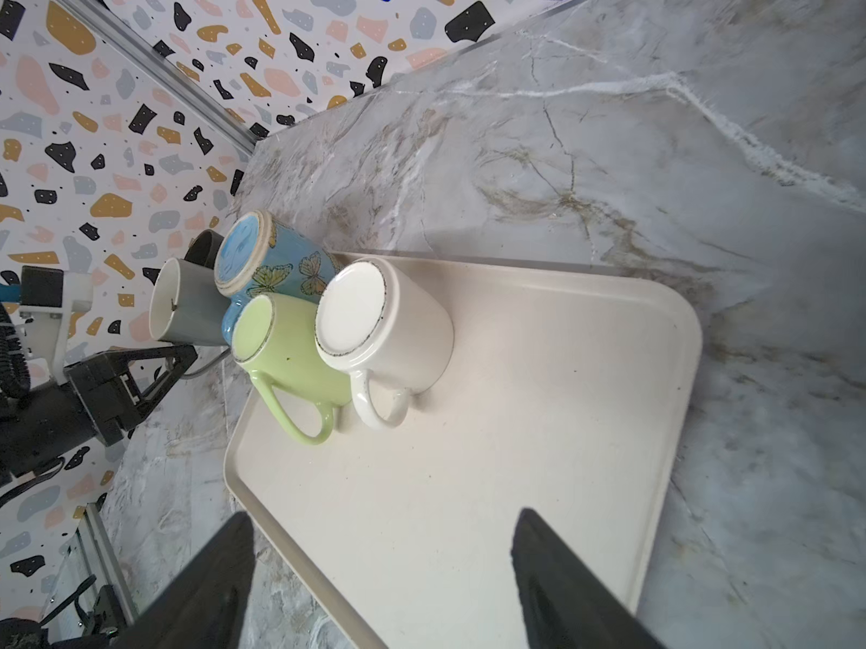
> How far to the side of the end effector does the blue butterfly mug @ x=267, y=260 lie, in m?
left by 0.103 meters
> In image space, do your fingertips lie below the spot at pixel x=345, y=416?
yes
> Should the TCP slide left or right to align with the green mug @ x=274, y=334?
left
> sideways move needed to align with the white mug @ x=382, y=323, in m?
left by 0.003 meters
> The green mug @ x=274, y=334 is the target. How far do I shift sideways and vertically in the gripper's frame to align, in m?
left by 0.085 meters, then down by 0.042 meters
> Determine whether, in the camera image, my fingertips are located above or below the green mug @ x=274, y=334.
below
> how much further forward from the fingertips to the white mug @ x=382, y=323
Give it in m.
approx. 0.148 meters
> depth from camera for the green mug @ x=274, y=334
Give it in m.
approx. 0.275 meters
